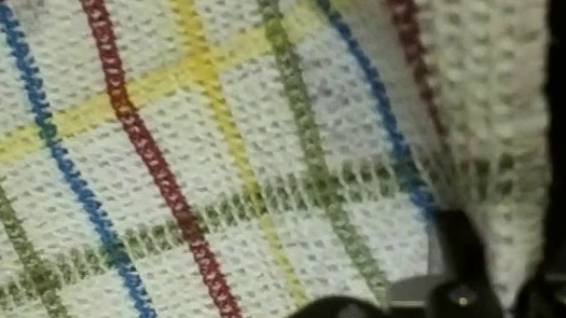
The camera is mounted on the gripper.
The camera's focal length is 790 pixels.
Locate the thin whitish woven towel with one point.
(69, 86)
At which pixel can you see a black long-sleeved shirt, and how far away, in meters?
black long-sleeved shirt not visible
Compute the depth of the spot at pixel (391, 224) in camera coordinates. Use meters.
0.193 m
